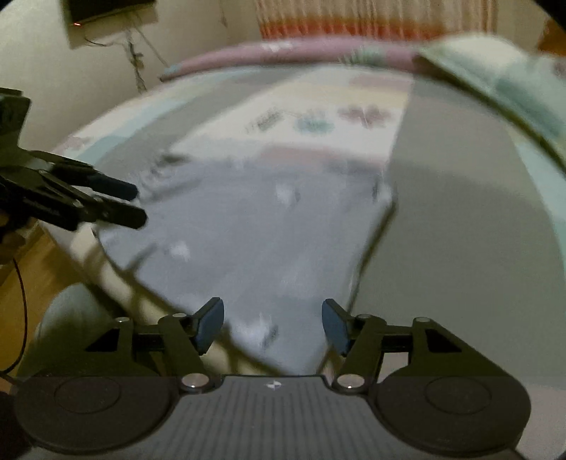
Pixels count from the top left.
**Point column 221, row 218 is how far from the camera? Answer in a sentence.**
The z-distance from the camera to point column 221, row 218 is 10.1 inches.

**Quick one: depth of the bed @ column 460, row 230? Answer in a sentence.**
The estimated depth of the bed @ column 460, row 230 from the camera is 8.1 inches.

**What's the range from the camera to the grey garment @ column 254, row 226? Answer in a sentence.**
Seen from the camera, the grey garment @ column 254, row 226 lies at a depth of 9.6 inches.

